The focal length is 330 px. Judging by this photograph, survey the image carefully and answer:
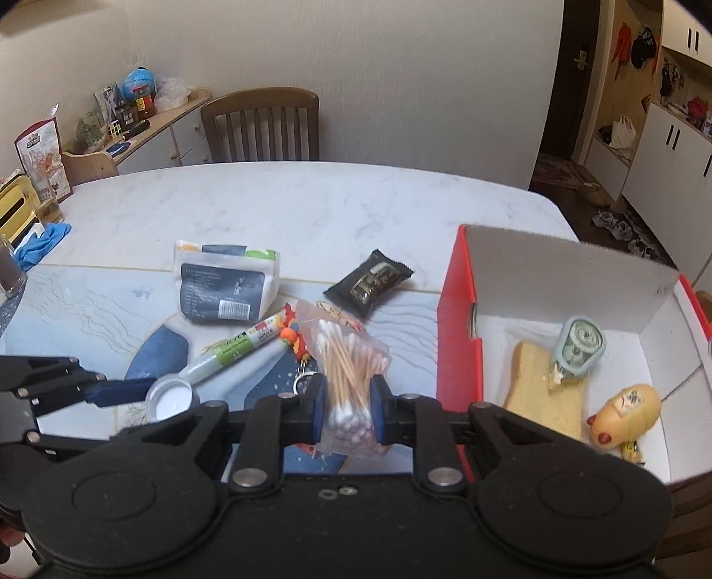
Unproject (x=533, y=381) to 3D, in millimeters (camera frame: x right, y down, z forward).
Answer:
(157, 66, 248)

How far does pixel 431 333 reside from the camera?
31.6cm

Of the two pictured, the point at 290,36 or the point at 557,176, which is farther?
the point at 557,176

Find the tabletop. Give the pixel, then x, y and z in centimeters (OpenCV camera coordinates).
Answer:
[289,200], at (-9.1, -15.9, 48.1)

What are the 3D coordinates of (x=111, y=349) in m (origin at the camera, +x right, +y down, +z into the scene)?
(-0.272, 0.052, 0.305)

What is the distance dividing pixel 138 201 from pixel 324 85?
2.651 feet

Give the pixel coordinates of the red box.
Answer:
[460,338]

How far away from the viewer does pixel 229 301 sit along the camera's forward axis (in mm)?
311

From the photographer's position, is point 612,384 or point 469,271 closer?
point 469,271

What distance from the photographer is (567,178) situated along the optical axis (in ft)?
7.03

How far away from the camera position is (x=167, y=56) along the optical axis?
866 millimetres

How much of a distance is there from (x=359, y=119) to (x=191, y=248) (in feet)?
3.32

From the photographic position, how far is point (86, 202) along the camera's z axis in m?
0.56

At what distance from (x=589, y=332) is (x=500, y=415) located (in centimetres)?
25.8

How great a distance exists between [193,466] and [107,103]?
4.311 ft

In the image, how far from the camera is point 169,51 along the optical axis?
85.1cm

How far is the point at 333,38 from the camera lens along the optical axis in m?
0.85

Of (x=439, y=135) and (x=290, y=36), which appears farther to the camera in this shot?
(x=439, y=135)

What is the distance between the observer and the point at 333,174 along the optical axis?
0.53 metres

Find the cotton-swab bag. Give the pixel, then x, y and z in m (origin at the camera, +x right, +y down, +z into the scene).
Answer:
(350, 369), at (0.000, 0.028, 0.142)
